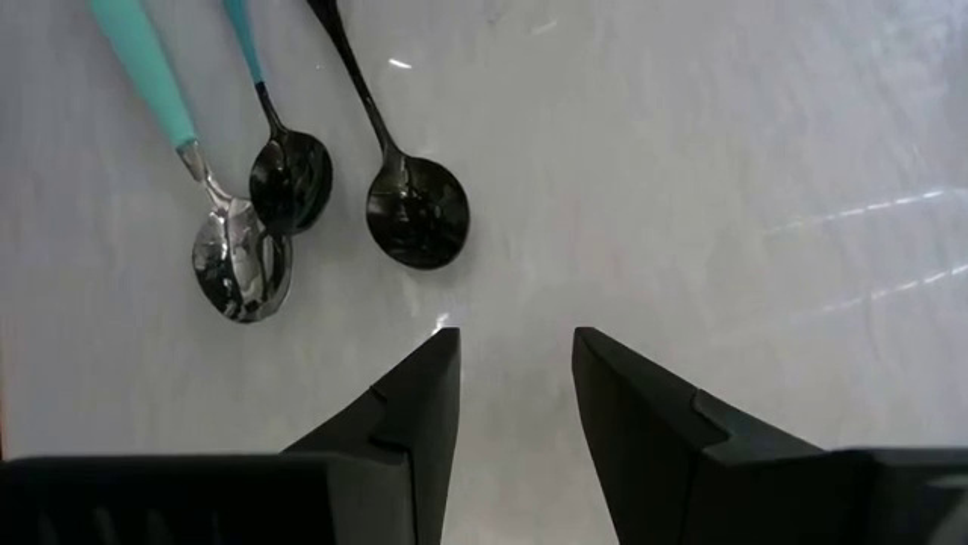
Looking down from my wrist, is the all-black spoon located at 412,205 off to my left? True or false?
true

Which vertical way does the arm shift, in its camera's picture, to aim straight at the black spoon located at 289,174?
up

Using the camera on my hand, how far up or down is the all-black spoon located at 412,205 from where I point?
up by 1.6 cm

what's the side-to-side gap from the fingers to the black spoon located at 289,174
left by 8.2 cm

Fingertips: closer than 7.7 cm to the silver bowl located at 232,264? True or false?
false

